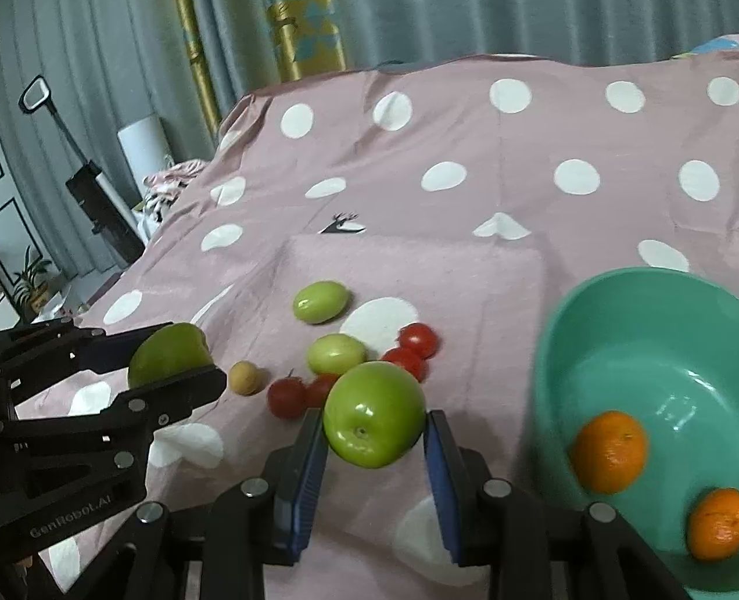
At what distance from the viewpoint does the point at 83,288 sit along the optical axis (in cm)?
161.4

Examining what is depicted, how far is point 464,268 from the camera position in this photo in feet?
1.034

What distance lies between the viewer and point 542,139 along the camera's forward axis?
465mm

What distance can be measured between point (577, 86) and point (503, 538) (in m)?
0.639

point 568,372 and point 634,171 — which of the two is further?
point 634,171

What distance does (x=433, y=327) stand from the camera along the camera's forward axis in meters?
0.288

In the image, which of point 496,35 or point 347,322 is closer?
point 347,322

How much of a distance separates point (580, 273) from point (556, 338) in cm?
18.3

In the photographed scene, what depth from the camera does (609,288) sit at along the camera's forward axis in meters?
0.186

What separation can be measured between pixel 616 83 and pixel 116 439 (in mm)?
710

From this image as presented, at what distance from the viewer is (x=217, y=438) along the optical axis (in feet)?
0.788

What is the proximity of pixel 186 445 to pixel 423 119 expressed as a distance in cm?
57.1

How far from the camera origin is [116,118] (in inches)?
42.97

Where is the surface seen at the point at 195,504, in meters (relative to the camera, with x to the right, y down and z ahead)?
(-0.105, 0.118, 0.167)

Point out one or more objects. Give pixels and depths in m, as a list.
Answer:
- green apple [373,412]: 0.100 m

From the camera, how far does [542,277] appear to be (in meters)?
0.270

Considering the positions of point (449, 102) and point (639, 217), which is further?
point (449, 102)

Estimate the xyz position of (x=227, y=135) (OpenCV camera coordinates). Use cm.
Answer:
(-29.7, -35.0, 65.1)
